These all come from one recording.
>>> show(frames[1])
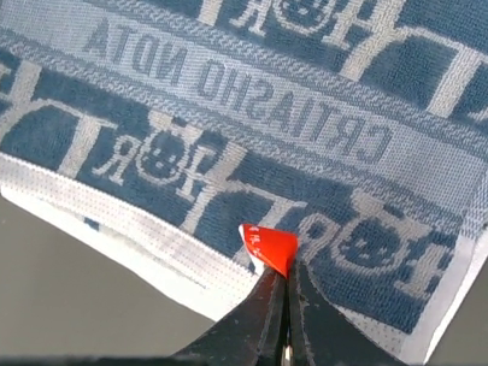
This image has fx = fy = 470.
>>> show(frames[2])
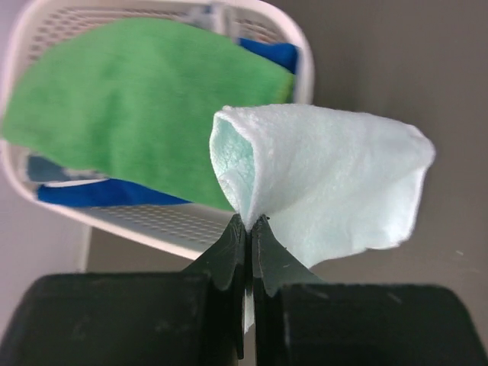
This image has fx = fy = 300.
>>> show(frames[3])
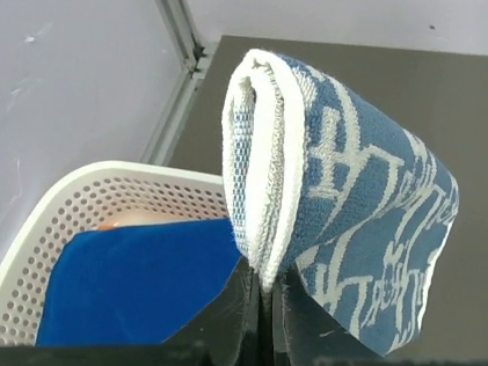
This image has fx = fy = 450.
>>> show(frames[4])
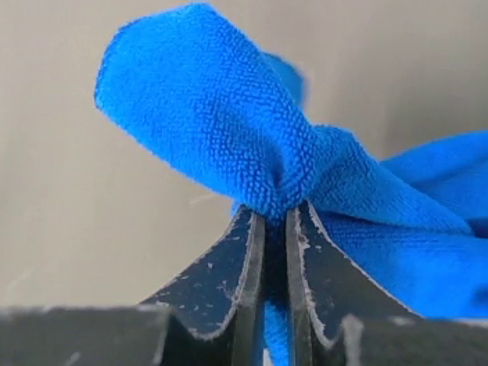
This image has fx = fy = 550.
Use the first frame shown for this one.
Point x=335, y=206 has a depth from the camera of 7.9 inches.
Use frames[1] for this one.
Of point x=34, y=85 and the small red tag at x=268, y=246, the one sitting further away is point x=34, y=85.
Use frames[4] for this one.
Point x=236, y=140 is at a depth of 5.2 inches.
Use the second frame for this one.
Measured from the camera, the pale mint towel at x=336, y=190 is 7.7 inches away.
